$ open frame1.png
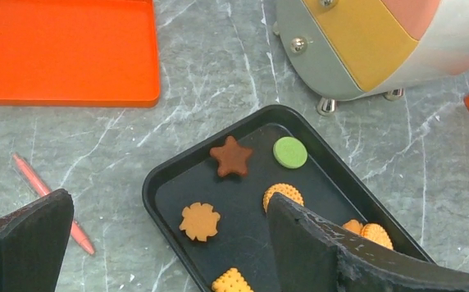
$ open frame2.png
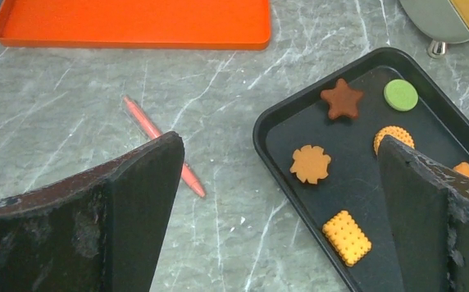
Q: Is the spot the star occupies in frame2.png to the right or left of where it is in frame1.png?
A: right
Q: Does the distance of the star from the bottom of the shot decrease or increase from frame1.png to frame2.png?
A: increase
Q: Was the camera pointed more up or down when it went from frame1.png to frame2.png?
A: down
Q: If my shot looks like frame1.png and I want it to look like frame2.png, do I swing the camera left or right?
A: left
